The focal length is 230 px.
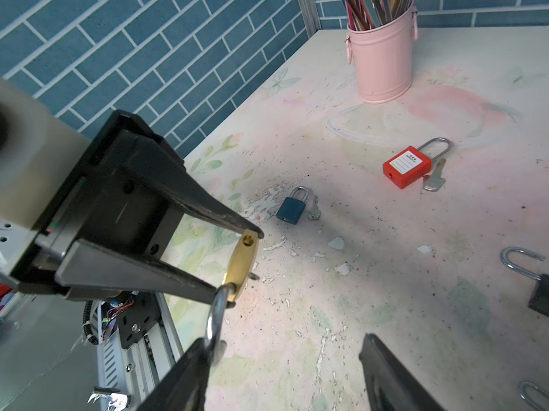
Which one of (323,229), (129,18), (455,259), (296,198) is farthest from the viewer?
(129,18)

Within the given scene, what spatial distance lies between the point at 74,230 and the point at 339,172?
33.4 cm

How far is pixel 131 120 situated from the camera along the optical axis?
0.459 ft

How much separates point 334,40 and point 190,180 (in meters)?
0.668

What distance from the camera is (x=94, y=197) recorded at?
0.120 metres

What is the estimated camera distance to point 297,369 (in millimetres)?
248

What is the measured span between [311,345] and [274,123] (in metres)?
0.426

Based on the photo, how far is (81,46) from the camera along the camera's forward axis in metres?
0.491

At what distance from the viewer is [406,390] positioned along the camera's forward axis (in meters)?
0.062

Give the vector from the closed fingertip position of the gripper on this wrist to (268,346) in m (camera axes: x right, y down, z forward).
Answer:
(-0.009, 0.107, 0.183)

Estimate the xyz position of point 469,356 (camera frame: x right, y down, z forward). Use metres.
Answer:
(0.174, 0.126, 0.195)

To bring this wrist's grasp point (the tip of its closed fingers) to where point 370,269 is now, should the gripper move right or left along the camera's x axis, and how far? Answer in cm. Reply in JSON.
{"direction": "right", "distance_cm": 11.3}

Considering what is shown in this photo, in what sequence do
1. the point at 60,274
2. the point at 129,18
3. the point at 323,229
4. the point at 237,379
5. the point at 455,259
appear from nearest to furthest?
the point at 60,274 → the point at 455,259 → the point at 237,379 → the point at 323,229 → the point at 129,18

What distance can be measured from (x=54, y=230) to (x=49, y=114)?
0.051 m

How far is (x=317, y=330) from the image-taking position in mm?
261

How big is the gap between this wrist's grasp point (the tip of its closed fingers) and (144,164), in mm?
108

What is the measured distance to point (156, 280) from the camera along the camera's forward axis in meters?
0.114

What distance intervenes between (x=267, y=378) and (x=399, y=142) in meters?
0.356

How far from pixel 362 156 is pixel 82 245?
360 mm

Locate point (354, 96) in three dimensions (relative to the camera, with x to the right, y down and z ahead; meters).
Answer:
(0.159, -0.201, 0.462)

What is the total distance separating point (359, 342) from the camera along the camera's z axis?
23.7cm

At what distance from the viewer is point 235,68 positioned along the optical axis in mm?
677

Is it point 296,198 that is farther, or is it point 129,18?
point 129,18

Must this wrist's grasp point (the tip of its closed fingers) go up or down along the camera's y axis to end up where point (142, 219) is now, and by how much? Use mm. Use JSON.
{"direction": "up", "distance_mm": 45}

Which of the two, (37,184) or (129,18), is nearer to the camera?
(37,184)

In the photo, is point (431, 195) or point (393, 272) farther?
point (431, 195)

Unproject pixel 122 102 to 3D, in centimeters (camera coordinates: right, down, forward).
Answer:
(-35.4, -22.5, 56.4)
